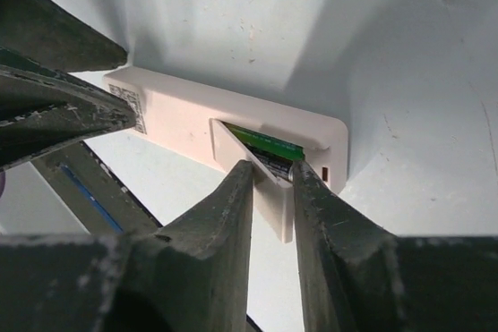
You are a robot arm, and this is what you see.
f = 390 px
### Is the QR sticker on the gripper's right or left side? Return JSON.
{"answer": "left"}

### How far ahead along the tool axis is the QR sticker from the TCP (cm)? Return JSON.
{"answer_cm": 6.3}

